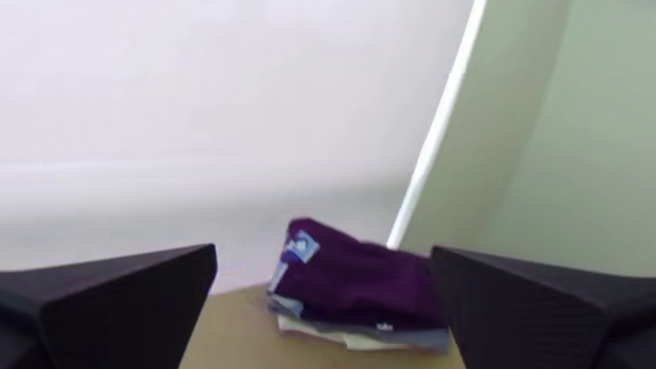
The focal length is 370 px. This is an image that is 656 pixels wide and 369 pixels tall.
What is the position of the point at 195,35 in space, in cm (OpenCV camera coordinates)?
(-18.5, -20.6, 45.4)

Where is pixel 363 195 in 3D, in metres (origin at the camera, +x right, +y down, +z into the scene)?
(0.088, 0.027, 0.906)

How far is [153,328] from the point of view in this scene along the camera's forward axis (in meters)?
0.070

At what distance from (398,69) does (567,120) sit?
1.208m

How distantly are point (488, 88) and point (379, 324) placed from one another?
842 mm

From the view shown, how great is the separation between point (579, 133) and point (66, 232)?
1.889 meters

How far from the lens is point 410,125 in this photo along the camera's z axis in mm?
905

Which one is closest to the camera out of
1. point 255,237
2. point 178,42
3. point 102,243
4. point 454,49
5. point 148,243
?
point 178,42

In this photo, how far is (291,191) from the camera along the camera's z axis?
0.732m

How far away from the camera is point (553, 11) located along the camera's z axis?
3.925 feet

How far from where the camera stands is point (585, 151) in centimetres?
141.0

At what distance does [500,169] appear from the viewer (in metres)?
1.492

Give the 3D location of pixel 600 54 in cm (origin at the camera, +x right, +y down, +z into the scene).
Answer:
(128.3, -58.3, 127.6)

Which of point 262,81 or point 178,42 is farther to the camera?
point 262,81

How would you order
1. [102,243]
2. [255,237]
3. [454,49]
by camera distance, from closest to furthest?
[102,243], [255,237], [454,49]

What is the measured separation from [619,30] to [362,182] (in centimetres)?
148.7

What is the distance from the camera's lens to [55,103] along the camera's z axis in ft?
1.201

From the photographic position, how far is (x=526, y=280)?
6.4 centimetres

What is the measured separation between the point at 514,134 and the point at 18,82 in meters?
1.626

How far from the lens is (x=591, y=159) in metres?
1.389

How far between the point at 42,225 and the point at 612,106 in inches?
78.01

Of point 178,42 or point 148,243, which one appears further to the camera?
point 148,243

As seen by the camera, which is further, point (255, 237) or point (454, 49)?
point (454, 49)
